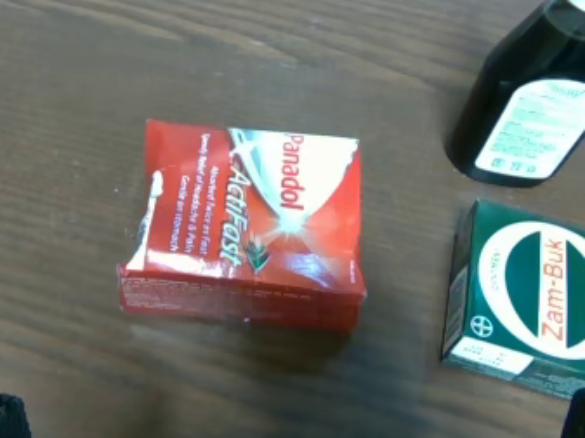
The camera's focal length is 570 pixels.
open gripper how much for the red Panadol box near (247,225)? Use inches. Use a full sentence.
To fit around the red Panadol box near (247,225), the fingers should spread 3.0 in.
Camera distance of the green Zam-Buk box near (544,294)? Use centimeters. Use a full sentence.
The green Zam-Buk box near (544,294) is at a depth of 20.1 cm.
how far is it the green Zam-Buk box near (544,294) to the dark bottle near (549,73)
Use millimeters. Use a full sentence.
Going straight from the green Zam-Buk box near (544,294) to the dark bottle near (549,73) covers 81 mm.
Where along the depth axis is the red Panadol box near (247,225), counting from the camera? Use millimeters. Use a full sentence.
From where the picture was taken, the red Panadol box near (247,225) is about 197 mm away.
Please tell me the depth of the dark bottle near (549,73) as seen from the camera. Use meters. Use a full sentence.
The dark bottle near (549,73) appears at a camera distance of 0.208 m.
